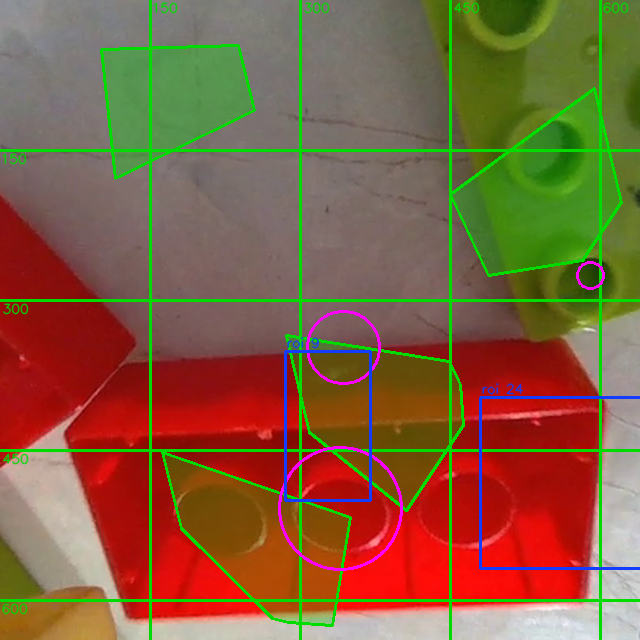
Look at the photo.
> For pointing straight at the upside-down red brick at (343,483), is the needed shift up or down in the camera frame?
Up.
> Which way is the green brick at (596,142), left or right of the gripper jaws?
Right.
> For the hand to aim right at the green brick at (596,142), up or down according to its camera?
Up.
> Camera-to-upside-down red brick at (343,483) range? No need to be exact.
3 inches.
